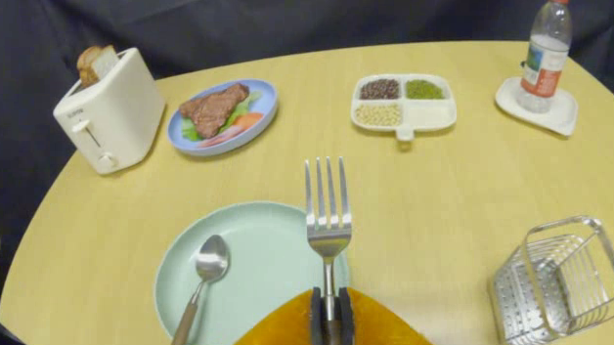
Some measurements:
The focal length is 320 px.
In the real scene, the pale green round plate at (263, 237) and the surface at (172, 319) are separated by 145 mm, point to point.
Out of the surface at (198, 130) and the pale green round plate at (263, 237), closest to the camera is the pale green round plate at (263, 237).
The z-distance from the camera to the wooden-handled spoon at (197, 295) is 279 mm.
